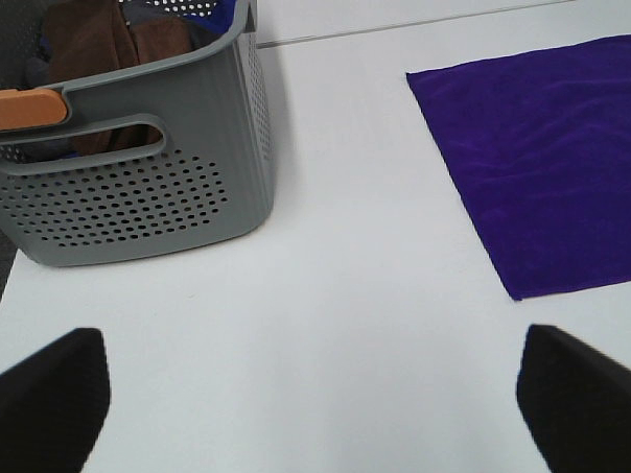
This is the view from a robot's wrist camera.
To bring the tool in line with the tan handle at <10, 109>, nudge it left.
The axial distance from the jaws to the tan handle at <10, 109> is 22.4 cm.
